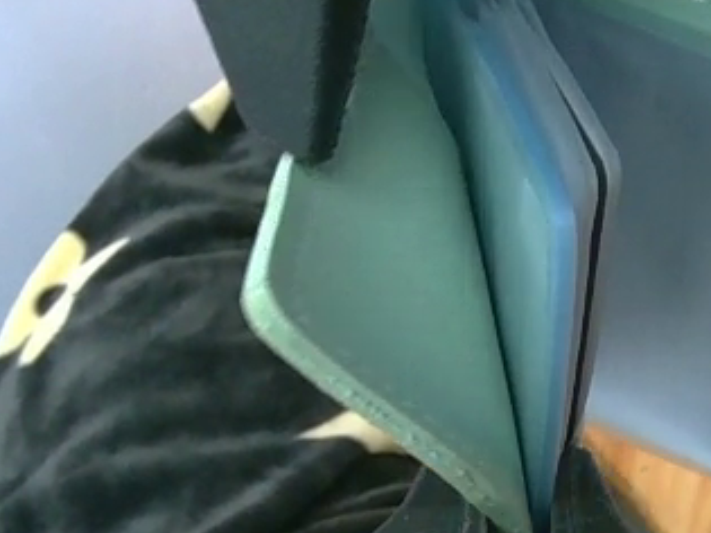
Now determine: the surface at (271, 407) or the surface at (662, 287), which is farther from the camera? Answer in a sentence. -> Measured from the camera, the farther of the surface at (271, 407) and the surface at (662, 287) is the surface at (271, 407).
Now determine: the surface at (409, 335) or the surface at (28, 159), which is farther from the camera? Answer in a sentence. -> Measured from the camera, the farther of the surface at (409, 335) and the surface at (28, 159) is the surface at (28, 159).
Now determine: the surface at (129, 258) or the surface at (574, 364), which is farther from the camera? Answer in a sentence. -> Measured from the camera, the farther of the surface at (129, 258) and the surface at (574, 364) is the surface at (129, 258).
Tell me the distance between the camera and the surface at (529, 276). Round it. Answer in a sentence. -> The photo places the surface at (529, 276) at a depth of 11 centimetres.
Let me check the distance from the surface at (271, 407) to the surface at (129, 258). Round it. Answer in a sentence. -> A straight line from the surface at (271, 407) to the surface at (129, 258) would be 13 centimetres long.
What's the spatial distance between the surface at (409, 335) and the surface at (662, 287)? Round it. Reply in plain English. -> Straight-line distance, the surface at (409, 335) to the surface at (662, 287): 5 centimetres.
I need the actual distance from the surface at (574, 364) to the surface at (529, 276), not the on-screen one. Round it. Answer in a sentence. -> The surface at (574, 364) and the surface at (529, 276) are 1 centimetre apart.
